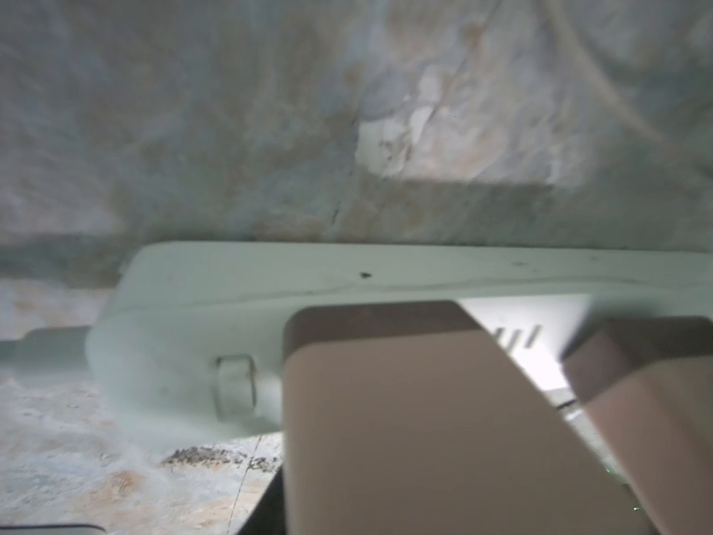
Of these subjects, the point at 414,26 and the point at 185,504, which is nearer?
the point at 414,26

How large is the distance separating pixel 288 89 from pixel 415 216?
0.043 meters

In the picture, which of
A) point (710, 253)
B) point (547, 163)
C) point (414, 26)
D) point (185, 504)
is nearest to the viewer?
point (414, 26)

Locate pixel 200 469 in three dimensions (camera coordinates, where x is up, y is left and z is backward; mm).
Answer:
(-83, 68, -135)

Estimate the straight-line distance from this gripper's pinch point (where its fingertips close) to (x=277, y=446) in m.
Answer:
0.063

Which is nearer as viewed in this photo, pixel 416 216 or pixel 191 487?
pixel 416 216

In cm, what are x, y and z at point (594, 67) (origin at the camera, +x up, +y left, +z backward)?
(4.6, -5.8, -7.1)

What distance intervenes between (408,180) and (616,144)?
0.206 feet

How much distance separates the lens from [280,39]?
2.30 inches

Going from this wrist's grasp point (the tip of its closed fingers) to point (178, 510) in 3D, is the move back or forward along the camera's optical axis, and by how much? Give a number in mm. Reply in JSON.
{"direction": "forward", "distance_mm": 57}

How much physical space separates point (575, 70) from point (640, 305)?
6.3cm

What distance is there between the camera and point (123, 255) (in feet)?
0.249

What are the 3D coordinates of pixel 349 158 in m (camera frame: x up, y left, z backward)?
(0.024, 0.001, -0.073)

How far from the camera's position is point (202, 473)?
0.449ft

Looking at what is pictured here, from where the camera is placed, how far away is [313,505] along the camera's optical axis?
36 millimetres

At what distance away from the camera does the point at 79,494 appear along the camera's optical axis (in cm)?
12.8

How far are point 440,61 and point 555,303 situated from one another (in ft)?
0.201

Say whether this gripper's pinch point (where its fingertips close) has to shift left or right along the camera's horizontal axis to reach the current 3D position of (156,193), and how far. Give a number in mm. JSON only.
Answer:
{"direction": "left", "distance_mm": 50}

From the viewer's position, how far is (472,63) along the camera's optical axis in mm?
66

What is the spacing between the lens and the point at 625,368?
0.070 metres

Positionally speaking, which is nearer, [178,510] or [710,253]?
[710,253]

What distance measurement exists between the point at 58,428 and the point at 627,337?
175 mm

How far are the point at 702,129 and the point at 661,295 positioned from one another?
0.050 metres

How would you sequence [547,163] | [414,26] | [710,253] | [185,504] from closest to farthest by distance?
[414,26], [547,163], [710,253], [185,504]

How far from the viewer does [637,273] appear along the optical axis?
8.9 centimetres

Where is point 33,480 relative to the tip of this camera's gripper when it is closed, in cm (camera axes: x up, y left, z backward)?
(-2.2, 12.6, -2.3)

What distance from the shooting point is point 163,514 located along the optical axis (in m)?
0.151
